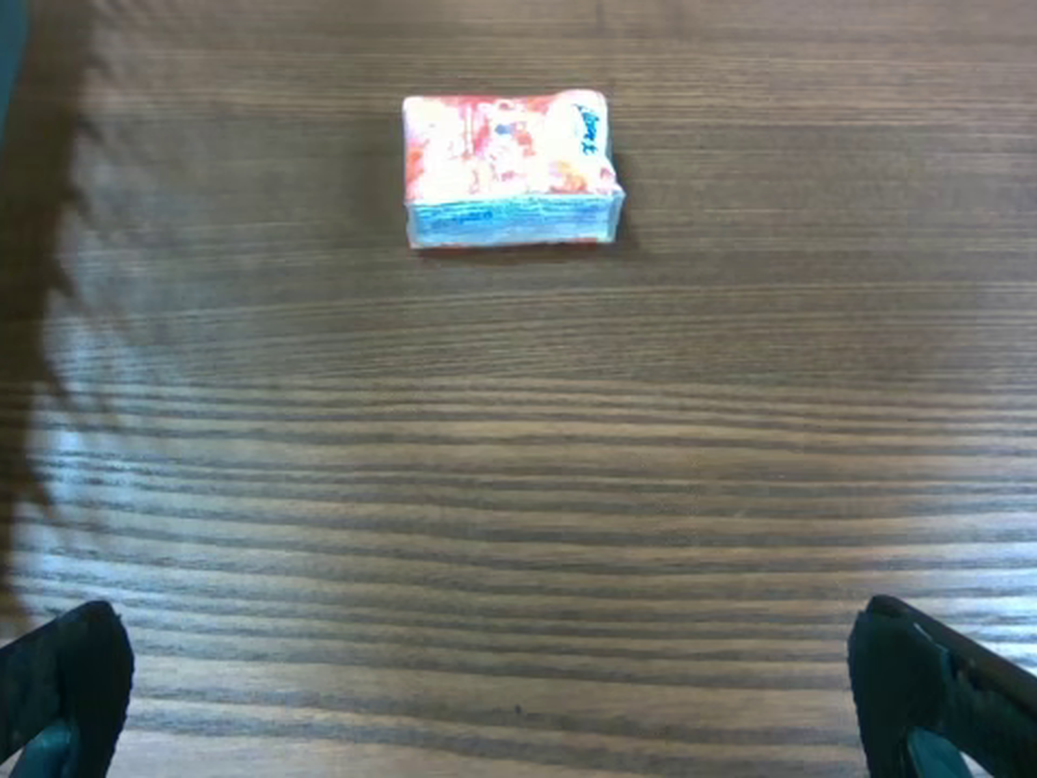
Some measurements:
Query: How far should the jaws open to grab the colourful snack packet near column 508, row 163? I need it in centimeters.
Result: 6.9 cm
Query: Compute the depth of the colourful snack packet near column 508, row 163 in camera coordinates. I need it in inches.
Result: 9.3 in
